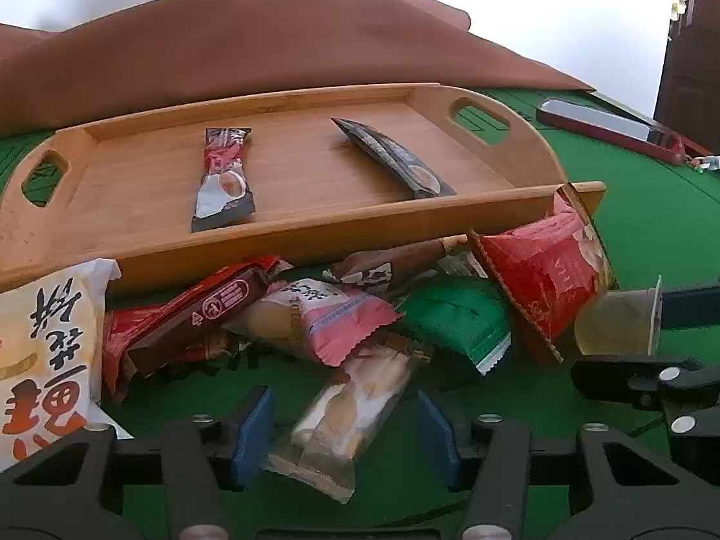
From the camera's point of view, is the bamboo tray or the brown cloth farther away? Answer in a sentence.

Depth comparison of the brown cloth and the bamboo tray: the farther is the brown cloth.

width of the green packet at column 460, row 314? Tell me briefly.

The green packet at column 460, row 314 measures 4.4 centimetres across.

I need the actual distance from the bamboo tray at column 130, row 174 to the green packet at column 460, row 314, not the on-screen one. Answer in a sentence.

A string stretched from the bamboo tray at column 130, row 174 to the green packet at column 460, row 314 would measure 26.3 centimetres.

Measure how far the pink packet at column 313, row 320 and the brown cloth at column 306, row 32 are from each other. Answer in a sentence.

From the pink packet at column 313, row 320 to the brown cloth at column 306, row 32 it is 49.0 centimetres.

